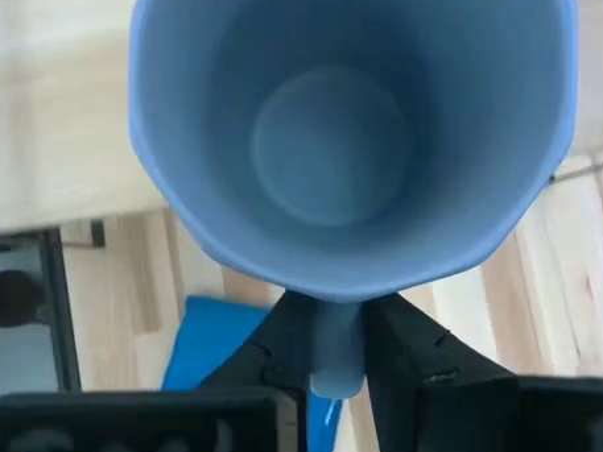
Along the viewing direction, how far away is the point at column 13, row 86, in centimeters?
23.3 cm
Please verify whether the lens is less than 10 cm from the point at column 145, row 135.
yes
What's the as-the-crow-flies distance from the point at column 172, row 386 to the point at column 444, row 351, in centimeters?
32.9 cm
